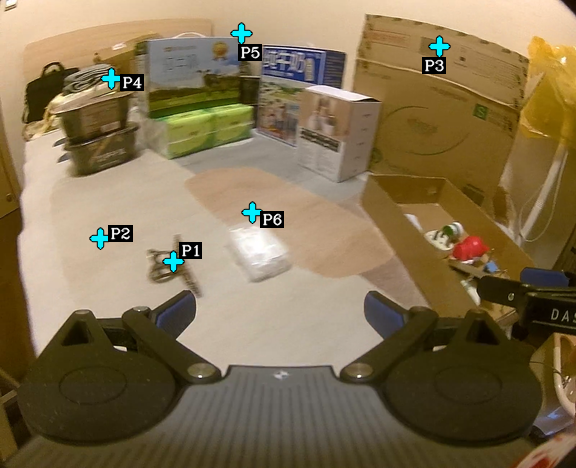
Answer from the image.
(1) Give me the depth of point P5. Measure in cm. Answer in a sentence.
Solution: From the lens, point P5 is about 145.4 cm away.
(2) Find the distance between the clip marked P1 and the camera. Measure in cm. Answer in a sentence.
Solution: The clip marked P1 is at a depth of 33.5 cm.
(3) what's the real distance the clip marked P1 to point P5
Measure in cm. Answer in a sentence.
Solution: The segment joining the clip marked P1 and point P5 has a length of 176.7 cm.
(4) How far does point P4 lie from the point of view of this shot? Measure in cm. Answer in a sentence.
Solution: Seen from the camera, point P4 lies at a depth of 91.0 cm.
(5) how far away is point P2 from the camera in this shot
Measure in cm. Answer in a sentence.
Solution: The distance from the camera to point P2 is 35.2 cm.
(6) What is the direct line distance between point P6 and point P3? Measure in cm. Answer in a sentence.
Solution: The real-world distance between point P6 and point P3 is approximately 51.8 cm.
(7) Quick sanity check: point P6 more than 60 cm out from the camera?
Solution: no
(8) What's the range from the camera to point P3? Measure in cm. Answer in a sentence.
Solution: Point P3 is at a depth of 38.8 cm.
